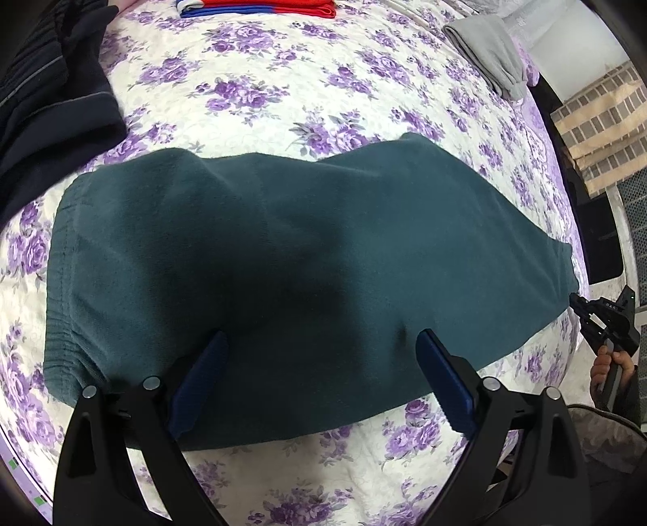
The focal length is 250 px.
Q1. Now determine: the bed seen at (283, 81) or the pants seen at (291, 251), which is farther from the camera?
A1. bed

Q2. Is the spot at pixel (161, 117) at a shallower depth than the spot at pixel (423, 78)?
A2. Yes.

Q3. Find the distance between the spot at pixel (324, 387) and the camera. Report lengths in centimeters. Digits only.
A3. 11.2

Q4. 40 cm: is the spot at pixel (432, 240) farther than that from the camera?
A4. No.

